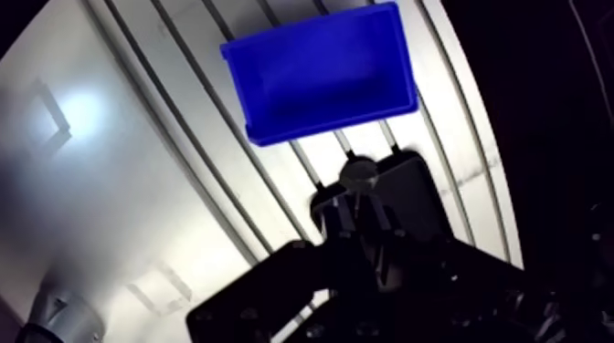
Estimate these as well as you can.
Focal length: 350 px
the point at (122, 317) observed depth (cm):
51.0
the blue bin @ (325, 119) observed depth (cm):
32.6
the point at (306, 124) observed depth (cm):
32.9
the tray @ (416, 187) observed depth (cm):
40.5
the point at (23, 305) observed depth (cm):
52.1
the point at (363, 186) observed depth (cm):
39.7
